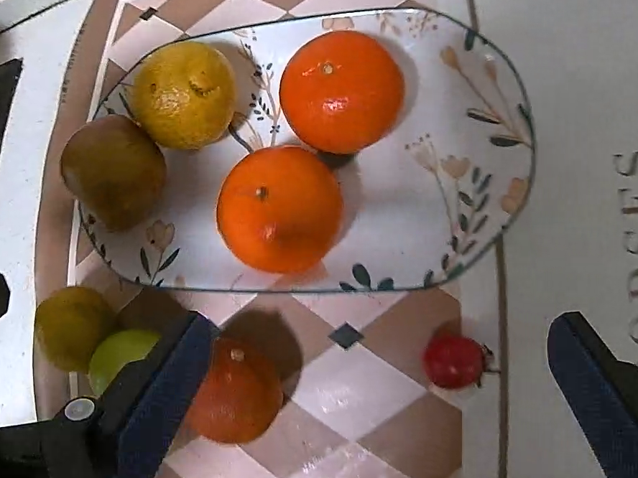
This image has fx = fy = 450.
With the camera turning rightward, would whatever is at the centre of the current view leave the shot later or earlier than the lemon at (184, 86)?
Options: later | earlier
later
So that the arms' paths don't cross, which object should the right-hand arm in the image handle, the lemon or the orange at (343, 89)?
Options: the lemon | the orange
the orange
To centre the floral plate at (431, 196) in a zoomed-in view, which direction should the view window pan, right or left?
Options: right | left
right
With the least rotation, the arm should get the floral plate at (431, 196) off the edge of the image. Should the camera yaw right or left?
Options: right | left
left
